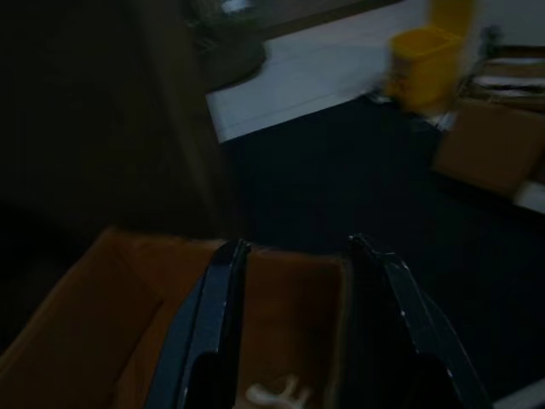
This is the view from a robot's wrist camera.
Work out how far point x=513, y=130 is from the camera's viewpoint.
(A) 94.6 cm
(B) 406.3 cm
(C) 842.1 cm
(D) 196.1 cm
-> (A)
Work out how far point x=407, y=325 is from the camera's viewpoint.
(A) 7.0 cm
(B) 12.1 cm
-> (A)
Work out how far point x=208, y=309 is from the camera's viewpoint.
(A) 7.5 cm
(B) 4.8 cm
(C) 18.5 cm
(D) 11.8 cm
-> (A)
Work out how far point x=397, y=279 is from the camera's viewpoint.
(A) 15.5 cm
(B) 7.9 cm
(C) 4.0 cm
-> (B)
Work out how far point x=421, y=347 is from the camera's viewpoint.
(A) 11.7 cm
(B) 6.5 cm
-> (B)
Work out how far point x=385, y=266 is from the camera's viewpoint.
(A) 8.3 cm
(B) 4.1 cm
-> (A)
